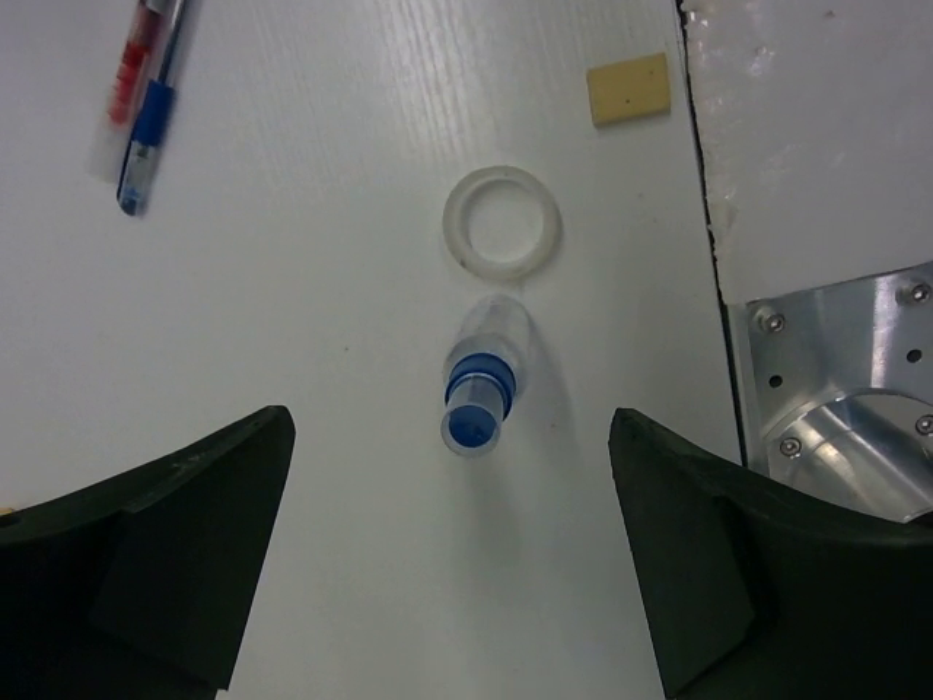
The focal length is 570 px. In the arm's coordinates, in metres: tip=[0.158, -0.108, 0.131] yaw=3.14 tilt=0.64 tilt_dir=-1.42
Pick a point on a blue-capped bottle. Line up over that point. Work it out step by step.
Blue-capped bottle: at (487, 360)
Where the gripper would land: (453, 408)
Error right in the picture: about 0.007 m
Error up in the picture: about 0.006 m
Picture right, in the arm's axes = (cos(yaw), sin(yaw)) = (cos(3.14), sin(3.14)) = (-1.000, 0.002)
Picture up, in the arm's axes = (-sin(yaw), cos(yaw)) = (-0.002, -1.000)
Move = error right * picture right + error up * picture up = 0.007 * (-1.000, 0.002) + 0.006 * (-0.002, -1.000) = (-0.007, -0.006) m
Target = tip + move = (0.158, -0.108) + (-0.007, -0.006) = (0.151, -0.114) m
Length of the move = sqrt((-0.007)^2 + (-0.006)^2) = 0.009 m
Lined up to begin with (within 0.02 m)? 0.009 < 0.02, so yes
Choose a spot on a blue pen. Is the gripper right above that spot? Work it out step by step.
Blue pen: at (137, 174)
Where the gripper would land: (453, 408)
Error right in the picture: about -0.174 m
Error up in the picture: about 0.073 m
Picture right, in the arm's axes = (cos(yaw), sin(yaw)) = (cos(3.14), sin(3.14)) = (-1.000, 0.002)
Picture up, in the arm's axes = (-sin(yaw), cos(yaw)) = (-0.002, -1.000)
Move = error right * picture right + error up * picture up = -0.174 * (-1.000, 0.002) + 0.073 * (-0.002, -1.000) = (0.174, -0.073) m
Target = tip + move = (0.158, -0.108) + (0.174, -0.073) = (0.332, -0.181) m
Length of the move = sqrt(0.174^2 + (-0.073)^2) = 0.189 m
Lined up (within 0.02 m)? 0.189 >= 0.02, so no
